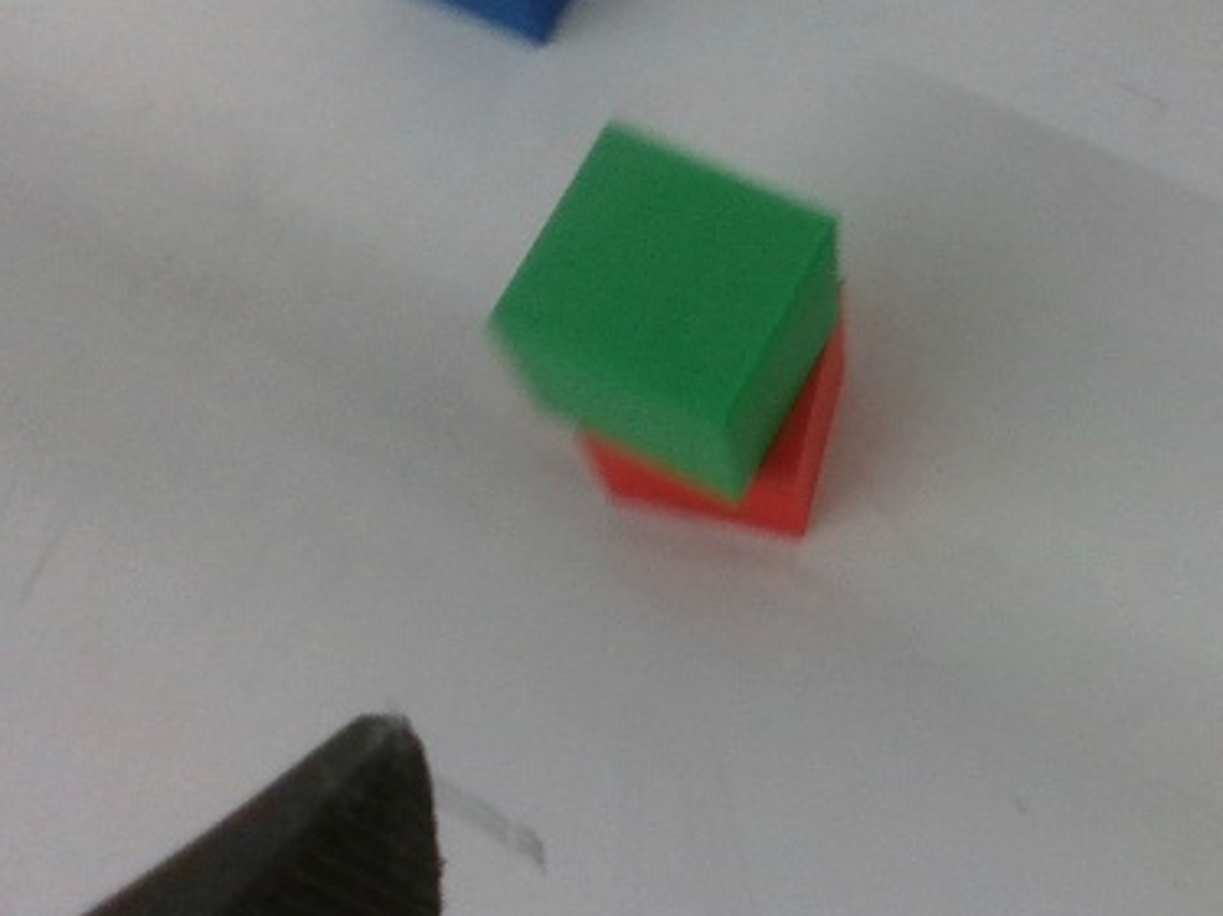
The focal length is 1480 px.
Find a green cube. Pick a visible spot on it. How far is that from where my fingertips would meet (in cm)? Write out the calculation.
Where the fingertips would meet: pixel (887, 819), depth ≈ 11.9 cm
Green cube: pixel (665, 299), depth ≈ 29.0 cm
Ahead = object depth − fingertip depth = 29.0 − 11.9 = 17.1 cm
Right of the fingertips ≈ -3.4 cm
Down from the fingertips ≈ -5.6 cm
Distance = √(ahead² + right² + down²) = √(17.1² + (-3.4)² + (-5.6)²) = 18.3 cm
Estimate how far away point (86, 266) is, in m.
0.401
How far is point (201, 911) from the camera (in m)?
0.084
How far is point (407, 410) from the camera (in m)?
0.385
